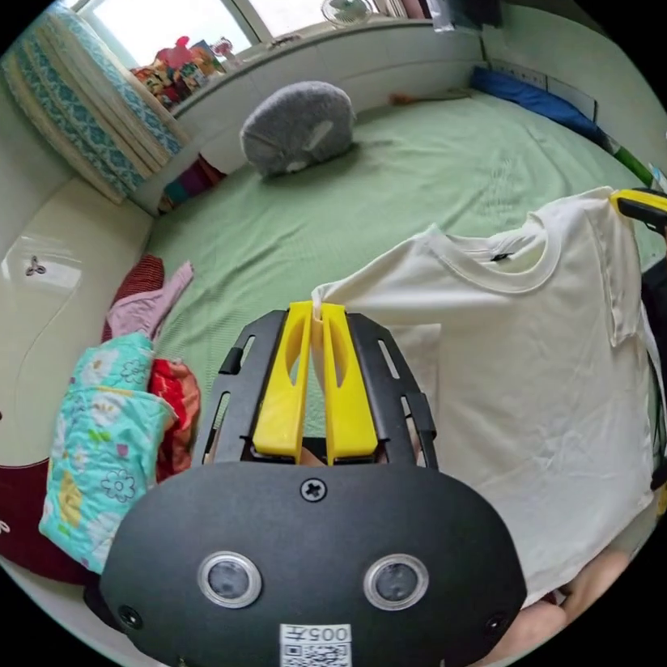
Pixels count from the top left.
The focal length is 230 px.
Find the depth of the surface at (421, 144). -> 65.3 centimetres
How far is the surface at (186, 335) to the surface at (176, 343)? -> 5.3 centimetres
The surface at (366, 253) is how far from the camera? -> 50.8 centimetres
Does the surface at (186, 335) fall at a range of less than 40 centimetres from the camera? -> no
